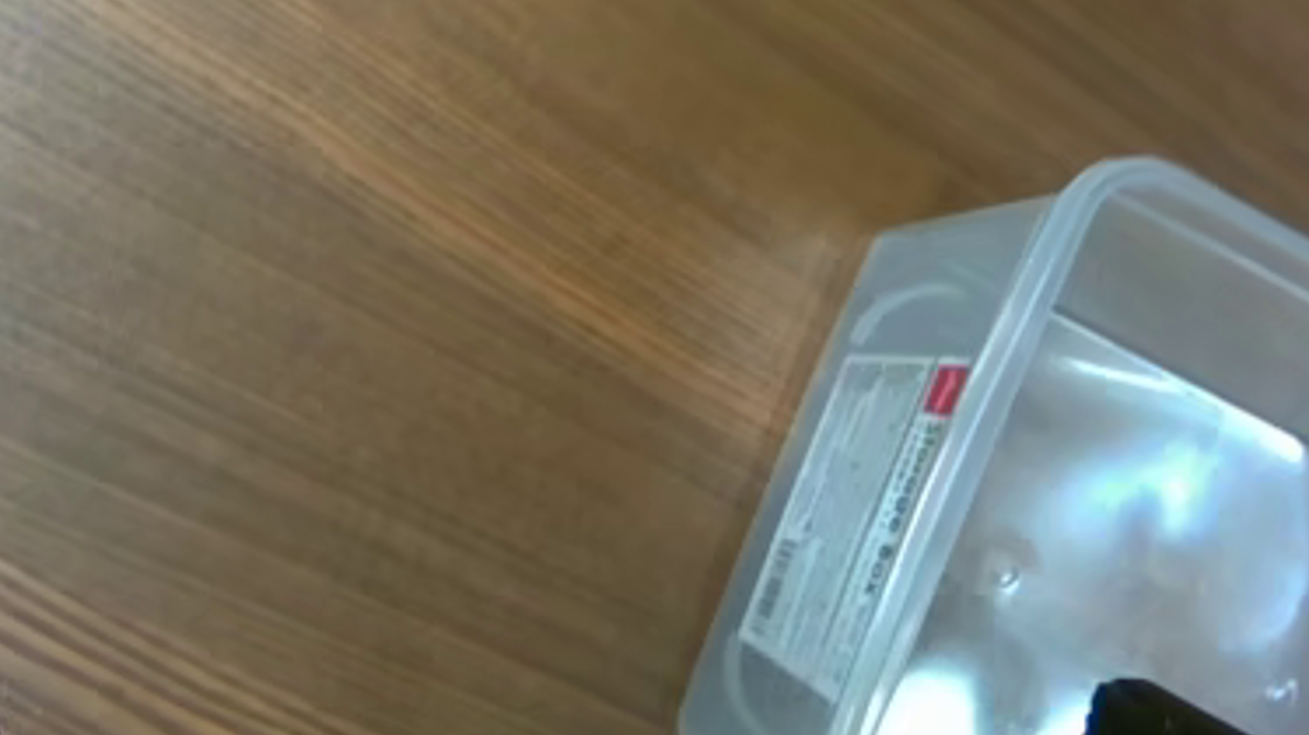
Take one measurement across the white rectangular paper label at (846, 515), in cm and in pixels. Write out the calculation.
Physical span ≈ 8.1 cm
Edges: (787, 667), (909, 357)
Span in the image = √((909 - 787)² + (667 - 357)²) = 333 px
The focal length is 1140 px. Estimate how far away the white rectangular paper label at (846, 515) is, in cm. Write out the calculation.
Distance from the camera = focal length · physical span / span in the image = 1140 · 8.1 / 333 = 27.7 cm
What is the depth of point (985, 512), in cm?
34.5
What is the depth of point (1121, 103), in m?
0.353
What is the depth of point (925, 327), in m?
0.278
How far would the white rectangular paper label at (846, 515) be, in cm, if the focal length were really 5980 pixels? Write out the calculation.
Distance from the camera = focal length · physical span / span in the image = 5980 · 8.1 / 333 = 145.5 cm
